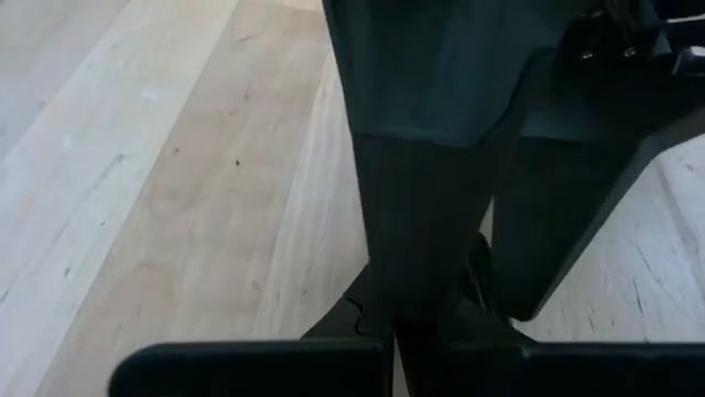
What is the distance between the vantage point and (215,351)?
3.6 centimetres

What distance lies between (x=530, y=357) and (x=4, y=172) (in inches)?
6.44

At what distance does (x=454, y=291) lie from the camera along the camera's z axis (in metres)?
0.077

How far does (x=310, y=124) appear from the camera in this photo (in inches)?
5.87

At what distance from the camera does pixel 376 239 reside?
6.9cm

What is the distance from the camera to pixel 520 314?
0.117 metres

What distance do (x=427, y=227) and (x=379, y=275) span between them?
0.015 m

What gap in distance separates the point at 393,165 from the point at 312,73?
0.382ft

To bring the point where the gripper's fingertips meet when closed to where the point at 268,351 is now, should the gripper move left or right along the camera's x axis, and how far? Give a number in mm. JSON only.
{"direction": "left", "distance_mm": 19}

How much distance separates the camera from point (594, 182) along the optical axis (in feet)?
0.304

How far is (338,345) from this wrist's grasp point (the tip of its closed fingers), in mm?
75

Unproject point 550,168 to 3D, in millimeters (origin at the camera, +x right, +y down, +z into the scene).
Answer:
(52, -9, 96)

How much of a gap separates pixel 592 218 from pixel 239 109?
5.17 inches

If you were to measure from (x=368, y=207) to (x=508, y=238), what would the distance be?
0.209 ft

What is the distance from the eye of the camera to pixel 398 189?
0.063m

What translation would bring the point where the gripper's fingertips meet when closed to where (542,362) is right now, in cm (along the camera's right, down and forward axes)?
(0.9, -0.3, -7.4)

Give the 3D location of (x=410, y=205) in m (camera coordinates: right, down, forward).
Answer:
(0.010, 0.001, 0.065)

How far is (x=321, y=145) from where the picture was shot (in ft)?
0.480

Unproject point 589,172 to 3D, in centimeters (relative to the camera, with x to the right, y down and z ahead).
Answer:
(6.1, -0.8, 9.2)

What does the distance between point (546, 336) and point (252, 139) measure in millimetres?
129

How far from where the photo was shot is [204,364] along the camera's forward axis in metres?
0.036
